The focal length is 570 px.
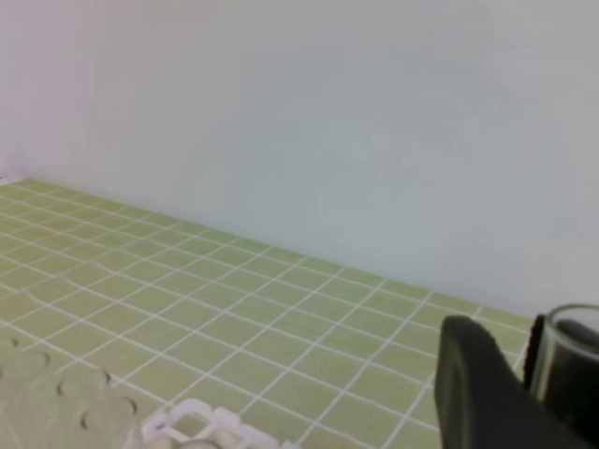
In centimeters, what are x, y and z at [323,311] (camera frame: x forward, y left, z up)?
(50.9, -3.0, -6.3)

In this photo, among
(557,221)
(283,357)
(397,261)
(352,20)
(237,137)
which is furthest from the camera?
(237,137)

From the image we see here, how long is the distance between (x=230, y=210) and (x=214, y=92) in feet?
0.446

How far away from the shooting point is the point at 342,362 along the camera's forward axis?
43.7cm

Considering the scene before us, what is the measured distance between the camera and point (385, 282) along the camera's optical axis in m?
0.568

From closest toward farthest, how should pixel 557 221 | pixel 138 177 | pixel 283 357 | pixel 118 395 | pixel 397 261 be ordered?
pixel 118 395 < pixel 283 357 < pixel 557 221 < pixel 397 261 < pixel 138 177

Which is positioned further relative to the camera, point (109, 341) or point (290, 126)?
point (290, 126)

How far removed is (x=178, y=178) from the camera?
698 millimetres

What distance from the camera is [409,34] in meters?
0.490

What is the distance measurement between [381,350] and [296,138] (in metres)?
0.243

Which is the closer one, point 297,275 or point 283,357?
point 283,357

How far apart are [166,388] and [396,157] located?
0.960ft

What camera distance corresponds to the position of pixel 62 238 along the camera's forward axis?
65.3 centimetres

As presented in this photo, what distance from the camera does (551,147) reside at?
1.513 ft

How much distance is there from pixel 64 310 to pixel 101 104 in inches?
12.83

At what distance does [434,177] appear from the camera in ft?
1.712

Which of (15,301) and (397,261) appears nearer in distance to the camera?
(15,301)

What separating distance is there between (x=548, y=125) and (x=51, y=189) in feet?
2.136

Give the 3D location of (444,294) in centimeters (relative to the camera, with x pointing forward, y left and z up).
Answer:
(55.2, -15.0, -5.2)

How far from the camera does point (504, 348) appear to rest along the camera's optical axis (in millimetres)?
466

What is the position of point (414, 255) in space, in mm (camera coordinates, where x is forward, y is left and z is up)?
(560, -123, -15)

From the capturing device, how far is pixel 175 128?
26.48 inches

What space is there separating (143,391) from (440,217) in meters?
0.304
